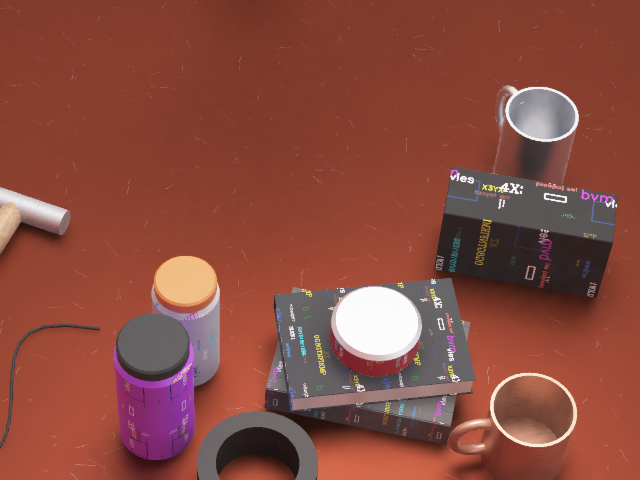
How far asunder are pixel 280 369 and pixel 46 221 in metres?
0.301

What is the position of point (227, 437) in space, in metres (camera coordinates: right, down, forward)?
(-0.085, 0.181, 1.582)

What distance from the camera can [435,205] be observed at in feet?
5.978

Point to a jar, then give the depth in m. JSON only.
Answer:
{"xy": [154, 386], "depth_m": 1.514}

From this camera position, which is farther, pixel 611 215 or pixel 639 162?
pixel 639 162

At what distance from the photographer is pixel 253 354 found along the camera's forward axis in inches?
66.78

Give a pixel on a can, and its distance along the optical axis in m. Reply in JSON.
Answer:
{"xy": [375, 331], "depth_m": 1.606}

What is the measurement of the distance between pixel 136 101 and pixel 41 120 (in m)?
0.105

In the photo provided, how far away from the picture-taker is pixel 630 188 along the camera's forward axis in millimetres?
1849

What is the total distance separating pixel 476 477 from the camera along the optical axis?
1.624m

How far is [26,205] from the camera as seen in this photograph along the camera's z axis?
1763mm

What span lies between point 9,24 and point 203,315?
1.791 feet

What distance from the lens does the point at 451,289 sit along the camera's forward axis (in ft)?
5.523

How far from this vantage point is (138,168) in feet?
6.015

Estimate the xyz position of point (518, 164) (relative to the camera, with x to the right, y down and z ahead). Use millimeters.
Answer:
(204, -78, 1775)

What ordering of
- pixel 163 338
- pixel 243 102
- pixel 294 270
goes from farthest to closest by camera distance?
1. pixel 243 102
2. pixel 294 270
3. pixel 163 338

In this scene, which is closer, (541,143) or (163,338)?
(163,338)

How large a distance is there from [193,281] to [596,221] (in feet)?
1.346

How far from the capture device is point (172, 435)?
5.201 feet
